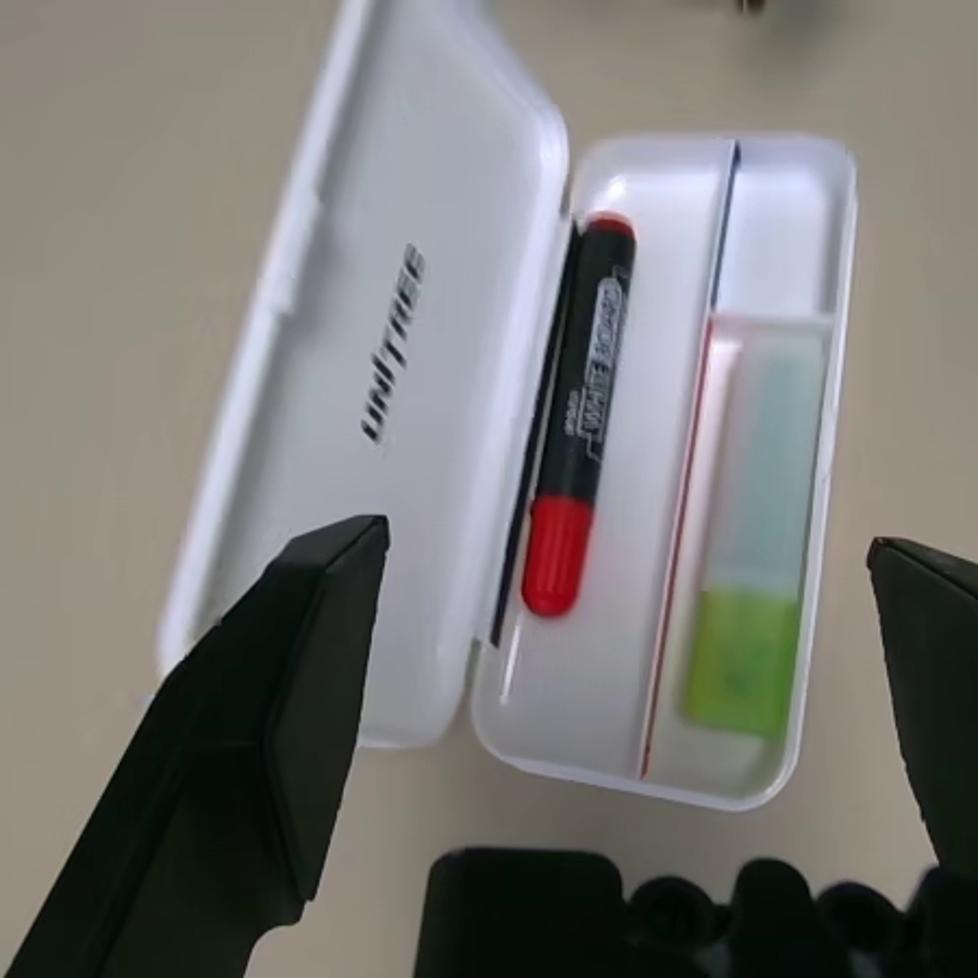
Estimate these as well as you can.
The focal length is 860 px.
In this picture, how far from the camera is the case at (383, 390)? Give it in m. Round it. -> 0.22 meters
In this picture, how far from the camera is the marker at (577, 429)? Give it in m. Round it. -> 0.24 meters
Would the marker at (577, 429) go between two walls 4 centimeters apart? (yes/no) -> yes
